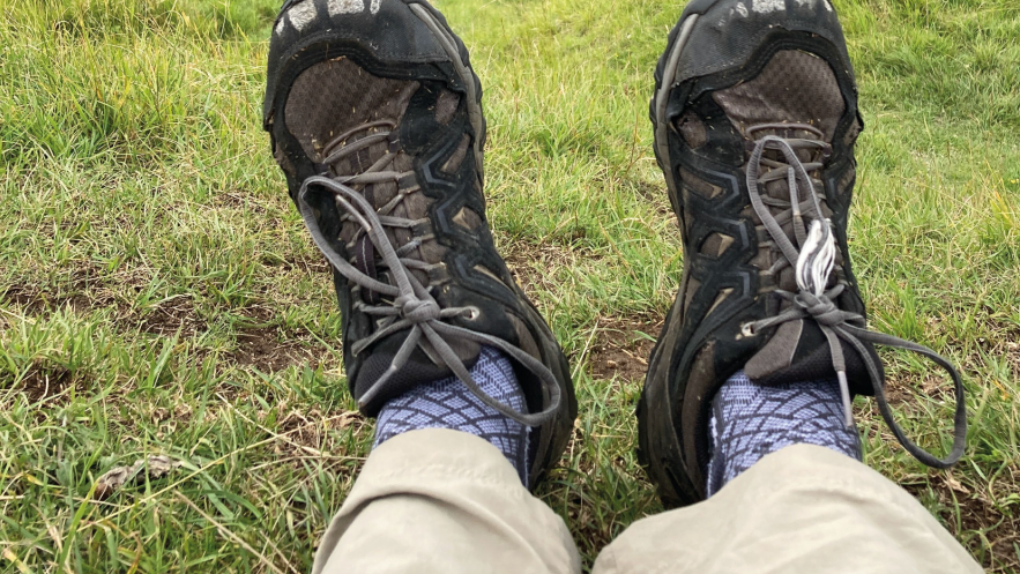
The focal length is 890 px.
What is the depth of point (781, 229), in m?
0.407
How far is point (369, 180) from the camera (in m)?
0.438
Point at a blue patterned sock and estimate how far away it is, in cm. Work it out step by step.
Pixel: (772, 424)
Endpoints: (709, 437), (842, 409)
Apparent size = √((842 - 709)² + (437 - 409)²) = 136 px
Actual size ≈ 5.3 cm
Distance from the camera = focal length × actual size / apparent size = 890 × 5.3 / 136 = 34.7 cm
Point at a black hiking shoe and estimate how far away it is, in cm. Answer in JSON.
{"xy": [760, 216], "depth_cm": 40.6}
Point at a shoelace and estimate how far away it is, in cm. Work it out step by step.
Pixel: (818, 280)
Endpoints: (752, 128), (932, 466)
Apparent size = √((932 - 752)² + (466 - 128)²) = 383 px
Actual size ≈ 16.2 cm
Distance from the camera = focal length × actual size / apparent size = 890 × 16.2 / 383 = 37.6 cm
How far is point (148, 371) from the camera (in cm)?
40.6
